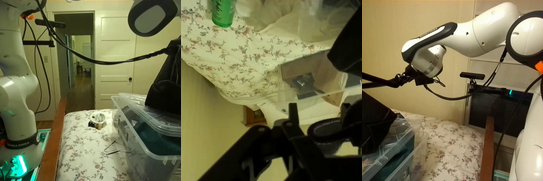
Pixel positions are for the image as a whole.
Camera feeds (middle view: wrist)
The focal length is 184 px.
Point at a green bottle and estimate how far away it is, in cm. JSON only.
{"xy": [223, 12], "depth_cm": 59.2}
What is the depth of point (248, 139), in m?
0.11
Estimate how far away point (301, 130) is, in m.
0.12
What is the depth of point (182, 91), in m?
1.07
